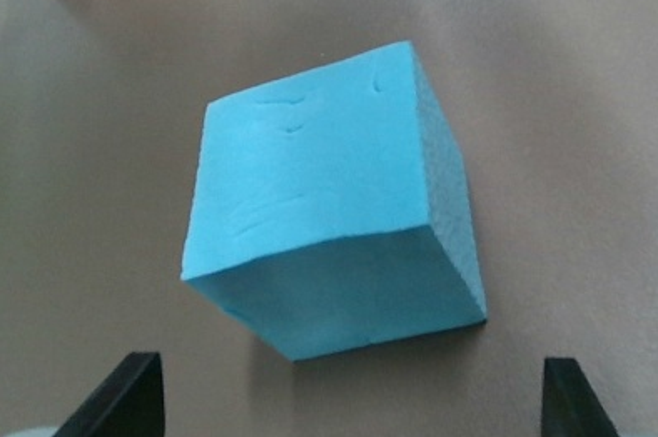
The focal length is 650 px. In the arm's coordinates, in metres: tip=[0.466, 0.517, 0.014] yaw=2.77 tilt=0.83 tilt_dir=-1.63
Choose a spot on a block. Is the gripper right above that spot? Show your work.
Block: pixel (333, 241)
Spot straight below the gripper: (391, 398)
Error right in the image ≈ 0.005 m (as if seen from straight overhead; perspective puts the point's pixel left of the landing spot)
Error up in the image ≈ 0.019 m
Image right, in the arm's axes = (cos(yaw), sin(yaw)) = (cos(2.77), sin(2.77)) = (-0.932, 0.363)
Image up, in the arm's axes = (-sin(yaw), cos(yaw)) = (-0.363, -0.932)
Move = error right · image right + error up · image up = 0.005 · (-0.932, 0.363) + 0.019 · (-0.363, -0.932) = (-0.012, -0.016) m
Goal = tip + move = (0.466, 0.517) + (-0.012, -0.016) = (0.454, 0.501) m
Length of the move = √((-0.012)² + (-0.016)²) = 0.02000 m
Lined up (within 0.02 m)? 0.02000 ≥ 0.02, so no
